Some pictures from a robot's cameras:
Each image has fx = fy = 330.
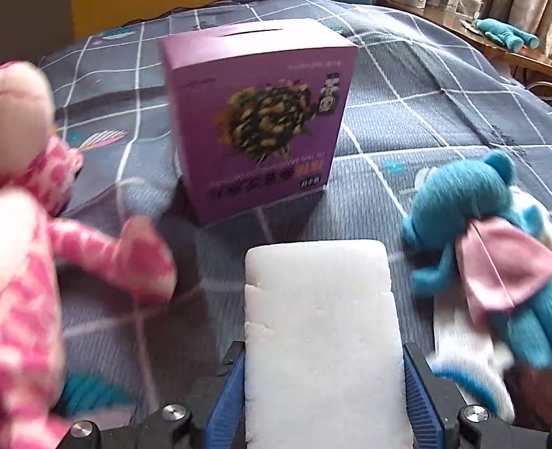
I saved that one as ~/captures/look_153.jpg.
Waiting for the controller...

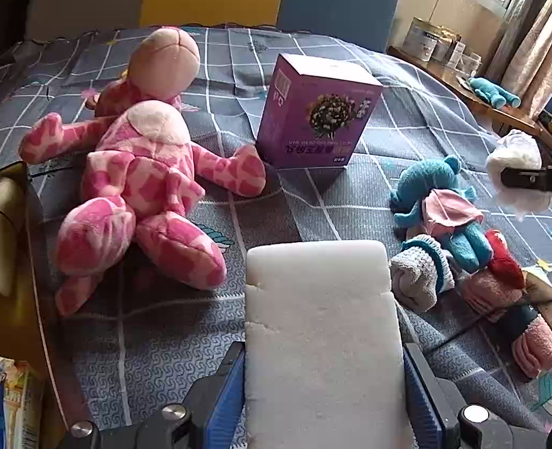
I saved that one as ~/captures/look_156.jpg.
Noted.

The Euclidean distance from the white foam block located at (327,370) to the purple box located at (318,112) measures 27.2 centimetres.
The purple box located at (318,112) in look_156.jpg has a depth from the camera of 31.6 centimetres.
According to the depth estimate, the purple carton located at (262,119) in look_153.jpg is 17.5 centimetres from the camera.
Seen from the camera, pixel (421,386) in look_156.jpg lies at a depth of 8.0 centimetres.
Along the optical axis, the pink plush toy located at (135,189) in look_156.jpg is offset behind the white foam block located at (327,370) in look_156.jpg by 10.4 centimetres.
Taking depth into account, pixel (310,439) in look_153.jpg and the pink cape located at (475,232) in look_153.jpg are 14.7 centimetres apart.
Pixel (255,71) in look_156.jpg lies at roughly 57.3 centimetres from the camera.
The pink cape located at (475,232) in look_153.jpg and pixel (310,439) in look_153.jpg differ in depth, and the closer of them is pixel (310,439) in look_153.jpg.
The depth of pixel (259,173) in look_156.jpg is 29.9 centimetres.
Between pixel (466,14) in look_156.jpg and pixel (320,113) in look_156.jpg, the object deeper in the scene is pixel (466,14) in look_156.jpg.
